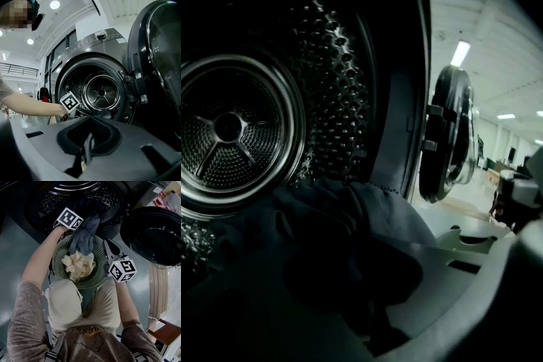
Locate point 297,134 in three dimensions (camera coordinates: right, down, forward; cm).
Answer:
(-26.6, -19.6, 37.6)

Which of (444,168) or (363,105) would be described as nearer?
(444,168)

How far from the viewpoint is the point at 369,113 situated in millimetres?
276

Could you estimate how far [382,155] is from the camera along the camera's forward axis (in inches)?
8.58

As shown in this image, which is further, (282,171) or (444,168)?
(282,171)

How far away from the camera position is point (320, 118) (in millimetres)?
357

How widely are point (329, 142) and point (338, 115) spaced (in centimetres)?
9.9

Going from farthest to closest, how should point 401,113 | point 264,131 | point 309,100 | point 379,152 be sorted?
1. point 309,100
2. point 264,131
3. point 379,152
4. point 401,113

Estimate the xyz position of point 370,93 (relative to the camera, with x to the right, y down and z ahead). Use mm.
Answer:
(29, -228, 232)

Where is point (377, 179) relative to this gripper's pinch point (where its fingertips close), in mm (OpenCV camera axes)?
(37, -55, 106)

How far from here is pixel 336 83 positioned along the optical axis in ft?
0.839

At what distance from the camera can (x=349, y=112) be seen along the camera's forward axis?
1.002 ft

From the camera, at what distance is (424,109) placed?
0.159 metres

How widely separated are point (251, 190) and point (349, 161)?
37.5 cm

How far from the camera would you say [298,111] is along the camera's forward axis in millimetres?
345

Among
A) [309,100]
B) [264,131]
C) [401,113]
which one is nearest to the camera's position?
[401,113]

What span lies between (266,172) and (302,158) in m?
0.163

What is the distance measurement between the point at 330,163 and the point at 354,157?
0.092 m

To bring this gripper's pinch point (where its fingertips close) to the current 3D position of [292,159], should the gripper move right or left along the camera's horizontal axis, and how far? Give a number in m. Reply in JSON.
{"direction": "left", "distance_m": 0.284}

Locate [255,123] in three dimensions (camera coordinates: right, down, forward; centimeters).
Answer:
(-35.8, -20.0, 23.4)

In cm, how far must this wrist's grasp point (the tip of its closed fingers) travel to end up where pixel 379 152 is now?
16.4

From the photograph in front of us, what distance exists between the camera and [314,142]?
0.397m

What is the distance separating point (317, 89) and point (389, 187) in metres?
0.403

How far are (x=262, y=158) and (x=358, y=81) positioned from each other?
1.375 ft

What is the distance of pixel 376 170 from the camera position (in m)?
0.220

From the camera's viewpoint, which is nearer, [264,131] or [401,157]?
[401,157]
